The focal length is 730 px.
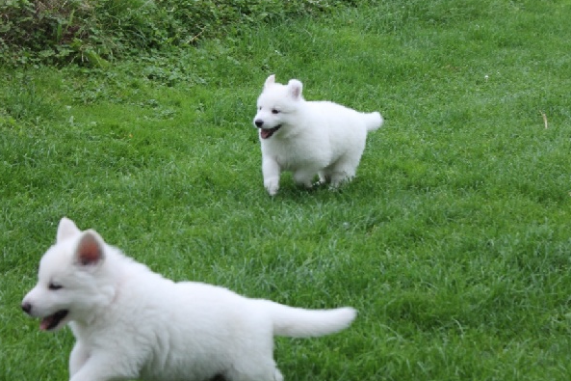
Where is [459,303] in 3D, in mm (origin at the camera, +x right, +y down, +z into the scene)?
(1024, 662, 4288)

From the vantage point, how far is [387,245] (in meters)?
5.18

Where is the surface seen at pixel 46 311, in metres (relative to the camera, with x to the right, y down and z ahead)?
(-1.02, 0.52, 3.15)

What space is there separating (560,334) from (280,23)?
26.5 ft

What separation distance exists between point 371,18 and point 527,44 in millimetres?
2687

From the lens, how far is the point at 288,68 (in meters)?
10.1

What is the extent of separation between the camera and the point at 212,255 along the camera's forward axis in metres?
5.07

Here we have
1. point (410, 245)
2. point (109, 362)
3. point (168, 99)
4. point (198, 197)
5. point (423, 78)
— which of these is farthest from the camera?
point (423, 78)

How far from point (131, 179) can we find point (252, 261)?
6.94 feet

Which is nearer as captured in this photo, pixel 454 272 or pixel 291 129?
pixel 454 272

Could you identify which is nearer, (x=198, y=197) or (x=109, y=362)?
(x=109, y=362)

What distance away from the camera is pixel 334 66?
10254 mm

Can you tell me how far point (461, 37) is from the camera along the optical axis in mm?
12104

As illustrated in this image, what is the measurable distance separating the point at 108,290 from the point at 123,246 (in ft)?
6.85

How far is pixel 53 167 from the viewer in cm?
666

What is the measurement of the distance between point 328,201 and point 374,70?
183 inches

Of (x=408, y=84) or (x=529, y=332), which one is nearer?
(x=529, y=332)

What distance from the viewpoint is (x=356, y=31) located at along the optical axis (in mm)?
11590

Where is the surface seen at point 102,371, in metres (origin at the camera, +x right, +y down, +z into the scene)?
(-0.76, 0.75, 3.06)

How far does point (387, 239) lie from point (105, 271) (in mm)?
2529

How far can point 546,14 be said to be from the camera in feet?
46.6

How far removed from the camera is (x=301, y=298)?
4387 mm

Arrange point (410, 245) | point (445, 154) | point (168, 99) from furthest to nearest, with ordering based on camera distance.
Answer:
1. point (168, 99)
2. point (445, 154)
3. point (410, 245)
